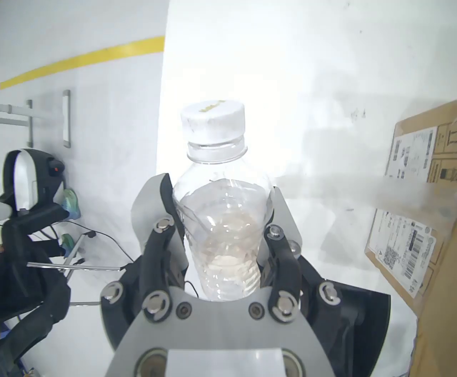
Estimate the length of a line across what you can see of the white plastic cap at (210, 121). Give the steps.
Physical span ≈ 3.4 cm
Opposite edges: (182, 126), (244, 117)
Span in pixels = sqrt((244 - 182)^2 + (126 - 117)^2) = 63 px
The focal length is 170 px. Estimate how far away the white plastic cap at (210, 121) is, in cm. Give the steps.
Distance from the camera = focal length * physical span / span in pixels = 170 * 3.4 / 63 = 9.2 cm
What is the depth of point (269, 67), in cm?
31.2
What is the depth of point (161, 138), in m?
0.414
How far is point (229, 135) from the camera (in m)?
0.090
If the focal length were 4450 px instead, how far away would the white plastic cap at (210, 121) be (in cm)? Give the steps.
Distance from the camera = focal length * physical span / span in pixels = 4450 * 3.4 / 63 = 240.2 cm
